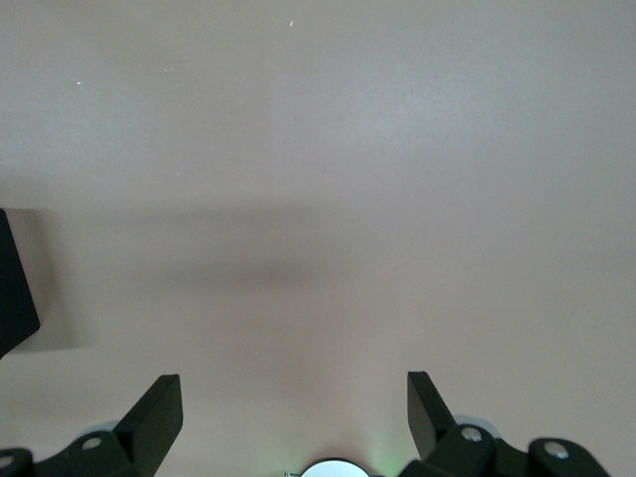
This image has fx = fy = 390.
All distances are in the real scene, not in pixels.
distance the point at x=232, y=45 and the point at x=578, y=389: 79.7 centimetres
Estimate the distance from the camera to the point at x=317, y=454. 71.5 centimetres
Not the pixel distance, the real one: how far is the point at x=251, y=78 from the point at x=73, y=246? 41.1 centimetres
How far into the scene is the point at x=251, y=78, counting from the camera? 56.9 centimetres
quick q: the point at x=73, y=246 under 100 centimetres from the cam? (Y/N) Y
